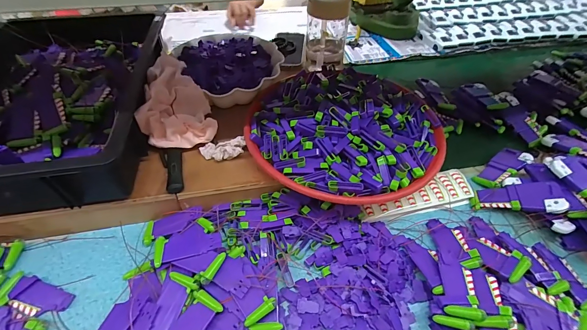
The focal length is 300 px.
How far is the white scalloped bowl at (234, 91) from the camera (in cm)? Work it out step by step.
Edge pixels: (172, 55), (283, 55)
True span ≈ 21.6 cm
Apparent span = 283 - 172 = 111 px
Depth = focal length * true span / apparent span = 300 * 21.6 / 111 = 58.4 cm
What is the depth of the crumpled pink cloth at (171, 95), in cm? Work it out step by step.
Edge pixels: (165, 53), (165, 148)
True span ≈ 15.8 cm
Apparent span = 148 - 53 = 95 px
Depth = focal length * true span / apparent span = 300 * 15.8 / 95 = 49.9 cm
